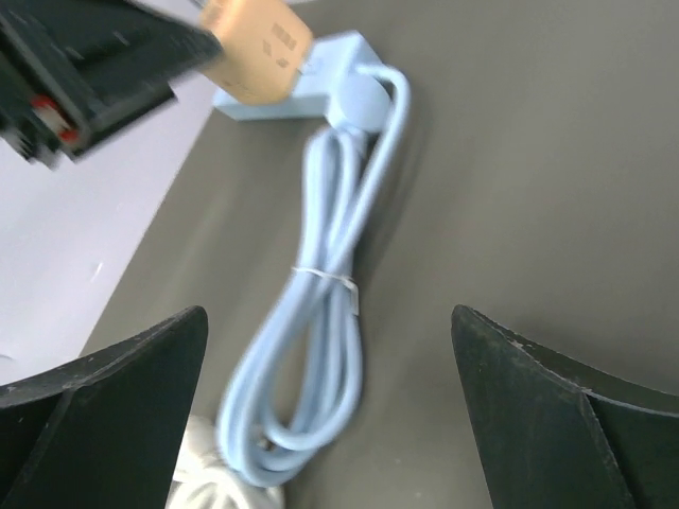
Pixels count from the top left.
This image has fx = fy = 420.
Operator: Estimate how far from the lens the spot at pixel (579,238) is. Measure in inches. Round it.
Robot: 6 in, roughly.
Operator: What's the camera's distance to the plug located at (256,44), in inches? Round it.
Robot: Depth: 10 in.
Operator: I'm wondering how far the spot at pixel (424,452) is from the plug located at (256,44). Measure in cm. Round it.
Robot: approx 24 cm
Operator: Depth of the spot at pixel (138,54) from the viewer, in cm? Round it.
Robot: About 18 cm from the camera.
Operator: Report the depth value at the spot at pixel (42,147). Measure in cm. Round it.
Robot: 20 cm from the camera.
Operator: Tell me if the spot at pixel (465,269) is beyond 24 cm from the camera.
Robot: no
